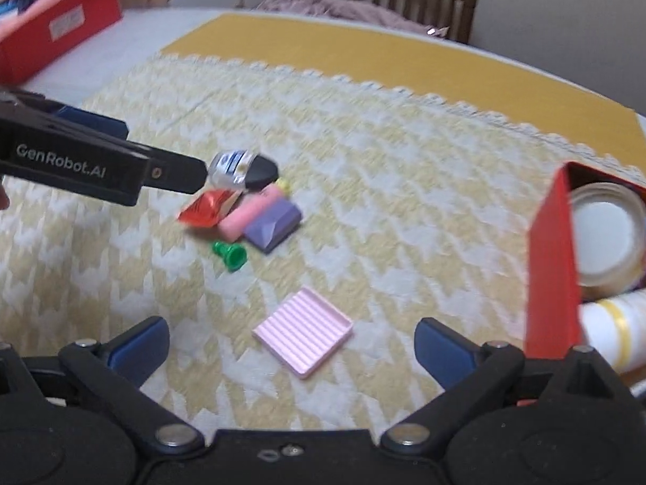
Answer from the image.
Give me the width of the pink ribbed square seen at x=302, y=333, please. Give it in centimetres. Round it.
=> To fit around the pink ribbed square seen at x=302, y=333, the fingers should spread 4 cm.
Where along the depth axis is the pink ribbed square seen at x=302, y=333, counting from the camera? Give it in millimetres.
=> The pink ribbed square seen at x=302, y=333 sits 216 mm from the camera.
